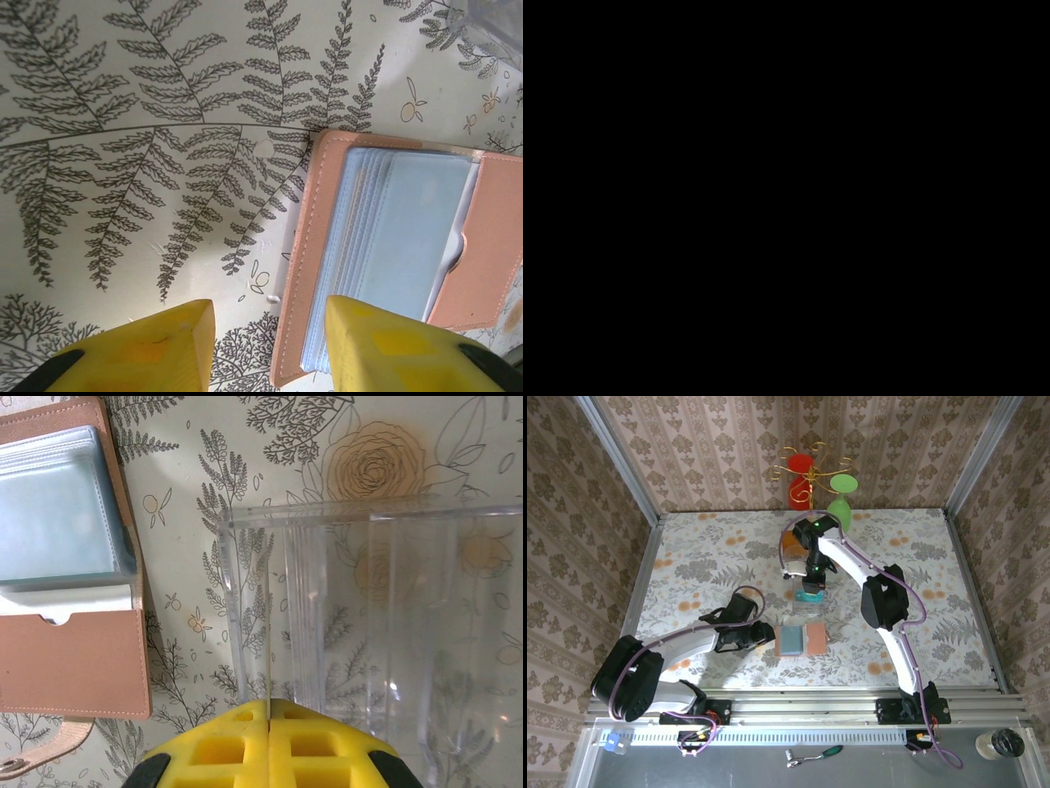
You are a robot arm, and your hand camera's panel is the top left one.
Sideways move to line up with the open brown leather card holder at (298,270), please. Right by 1.1 cm
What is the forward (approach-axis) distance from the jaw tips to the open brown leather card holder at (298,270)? 2.4 cm
